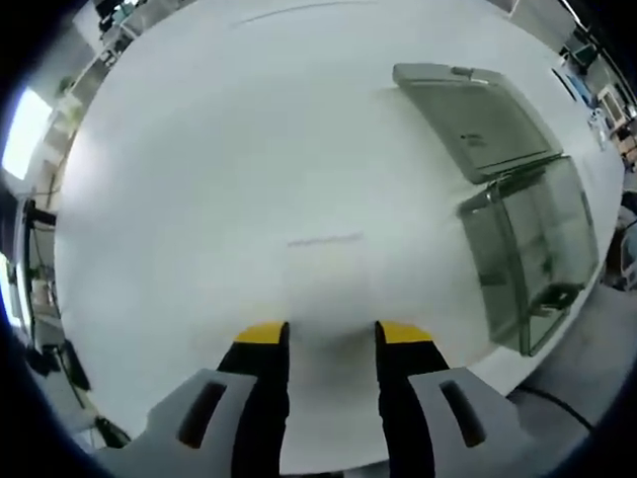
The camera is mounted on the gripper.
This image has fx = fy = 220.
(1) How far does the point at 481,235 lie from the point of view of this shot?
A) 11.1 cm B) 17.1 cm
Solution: A)
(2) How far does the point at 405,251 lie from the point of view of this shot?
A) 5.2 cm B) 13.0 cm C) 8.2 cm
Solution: B)
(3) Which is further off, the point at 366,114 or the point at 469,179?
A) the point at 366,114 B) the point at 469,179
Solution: A)
